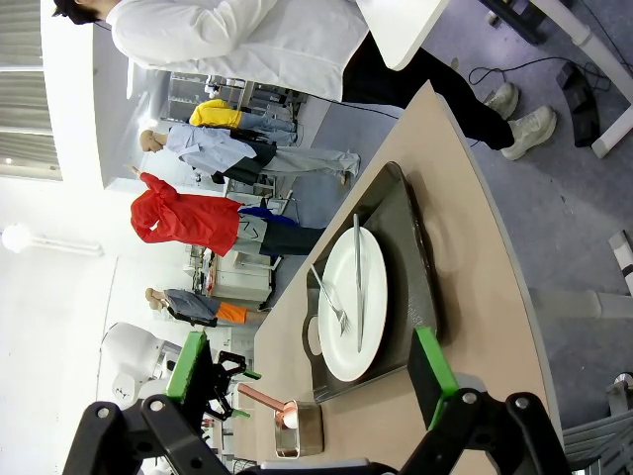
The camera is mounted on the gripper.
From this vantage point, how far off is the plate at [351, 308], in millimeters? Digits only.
602
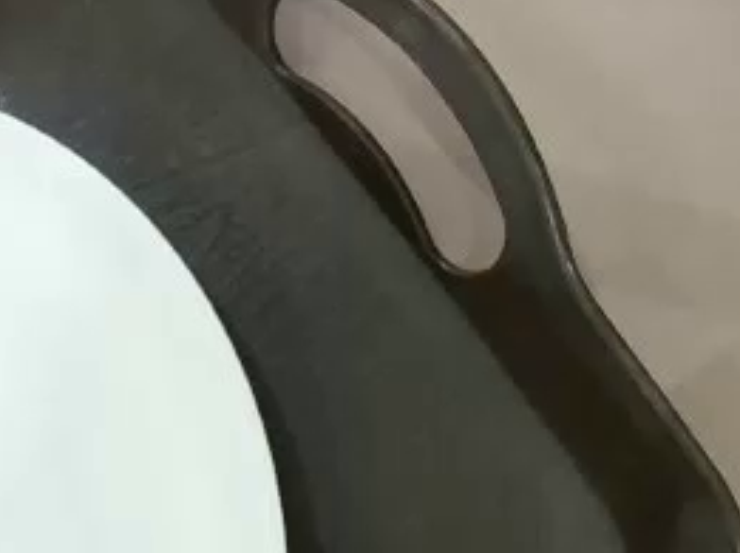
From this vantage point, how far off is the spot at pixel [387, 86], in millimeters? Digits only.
264
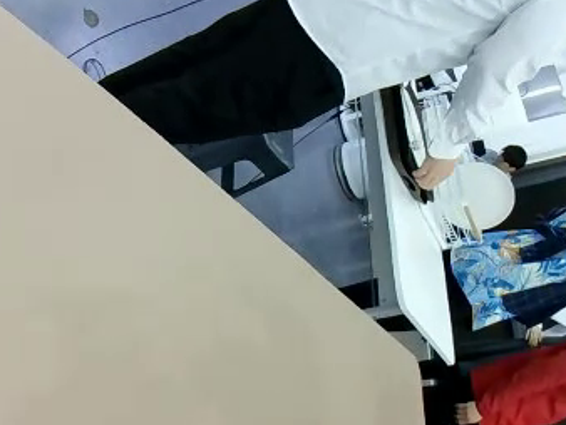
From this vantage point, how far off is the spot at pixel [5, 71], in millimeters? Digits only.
409
